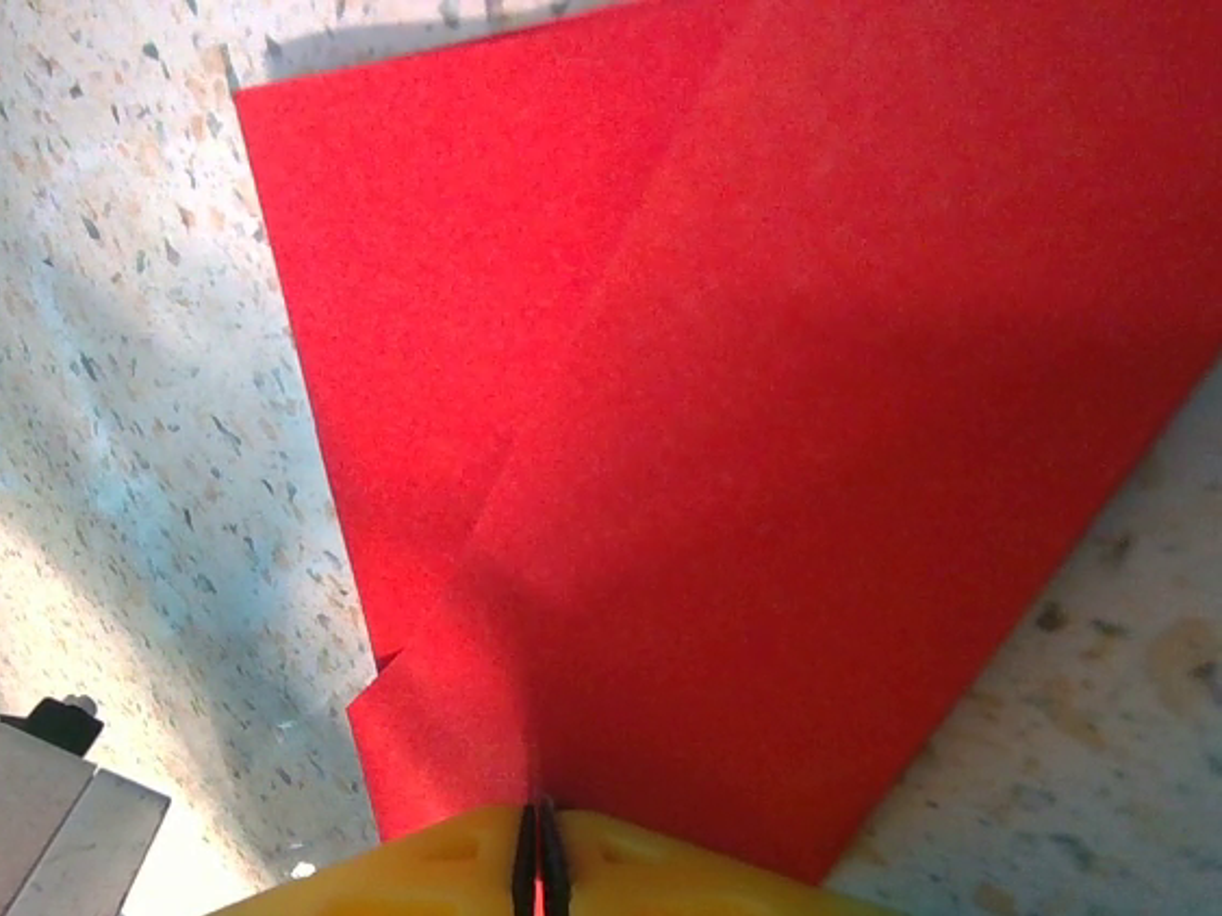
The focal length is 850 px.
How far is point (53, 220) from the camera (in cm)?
12.0
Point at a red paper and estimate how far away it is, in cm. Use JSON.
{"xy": [906, 304], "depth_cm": 4.7}
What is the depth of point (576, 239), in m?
0.060
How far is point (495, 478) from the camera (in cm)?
7.6
